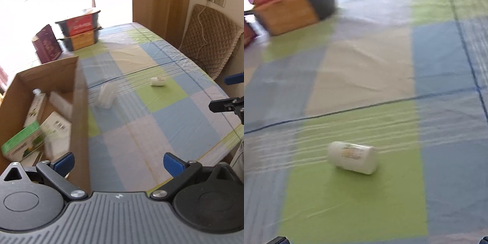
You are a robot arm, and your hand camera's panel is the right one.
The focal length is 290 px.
Who is nearer to the camera, the small white bottle @ <354, 157> or the point at <315, 104>? small white bottle @ <354, 157>
For this image, determine the depth of the point at <315, 12>. Give it in m. 0.560
How much distance separates the camera from the point at <386, 195> in m? 0.274
What's the depth of the point at <304, 138> in this frame in m? 0.363
Along the viewing direction, how far away is the point at <341, 231> in m? 0.262
Which is at a greater distance from the camera, the point at <288, 14> or the point at <447, 236>? point at <288, 14>
